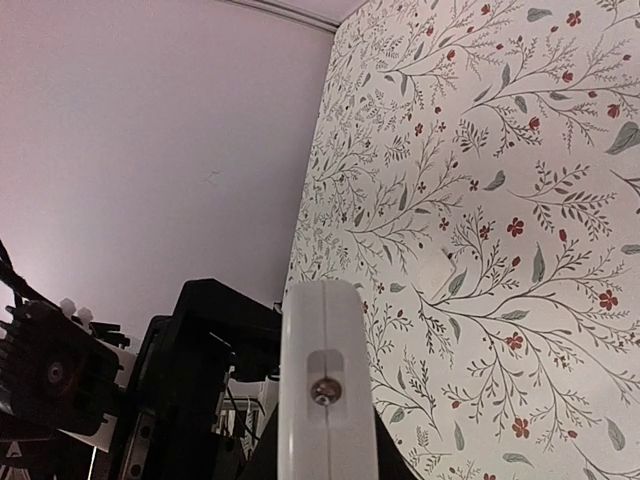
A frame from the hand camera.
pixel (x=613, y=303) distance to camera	16.9 cm.
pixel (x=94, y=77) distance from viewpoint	59.3 cm.
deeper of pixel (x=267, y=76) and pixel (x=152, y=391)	Pixel (x=267, y=76).
